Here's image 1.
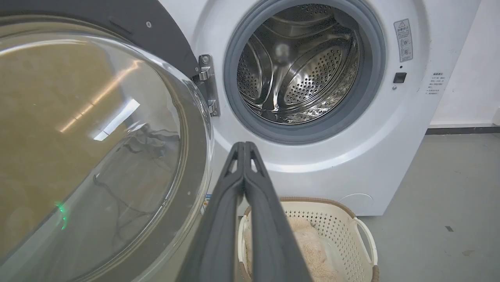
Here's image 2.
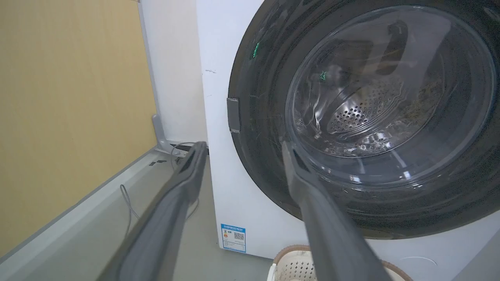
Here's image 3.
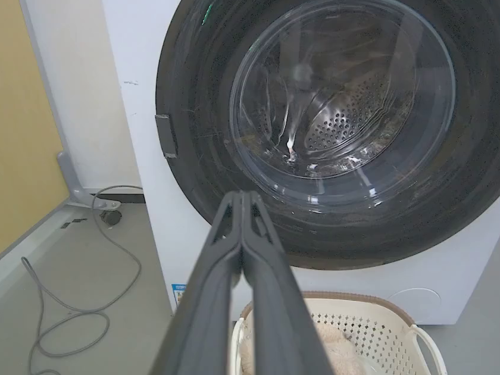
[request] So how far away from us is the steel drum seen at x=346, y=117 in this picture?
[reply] The depth is 45.2 cm.
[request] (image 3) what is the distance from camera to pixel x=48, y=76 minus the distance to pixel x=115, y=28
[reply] It's 55.1 cm farther away.
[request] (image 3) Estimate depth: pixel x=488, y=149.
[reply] Roughly 37.6 cm from the viewpoint.
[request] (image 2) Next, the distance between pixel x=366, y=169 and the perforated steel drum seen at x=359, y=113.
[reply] Looks like 12.0 cm.
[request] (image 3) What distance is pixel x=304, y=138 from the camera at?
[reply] That's 47.4 cm.
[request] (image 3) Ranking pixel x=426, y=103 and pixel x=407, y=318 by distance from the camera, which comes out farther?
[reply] pixel x=407, y=318
